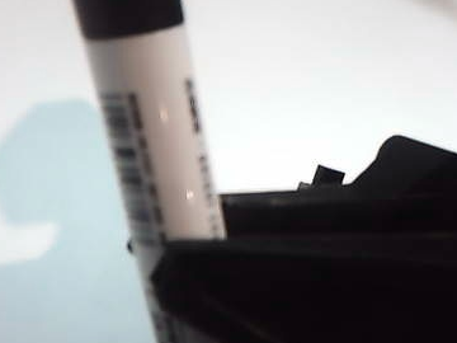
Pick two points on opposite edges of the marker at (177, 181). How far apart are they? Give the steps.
Real span ~ 1.2 cm
Edges: (123, 195), (209, 174)
Apparent span = sqrt((209 - 123)**2 + (195 - 174)**2) = 89 px
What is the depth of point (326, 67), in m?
0.432
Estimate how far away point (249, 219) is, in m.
0.102
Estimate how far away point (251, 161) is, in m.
0.319
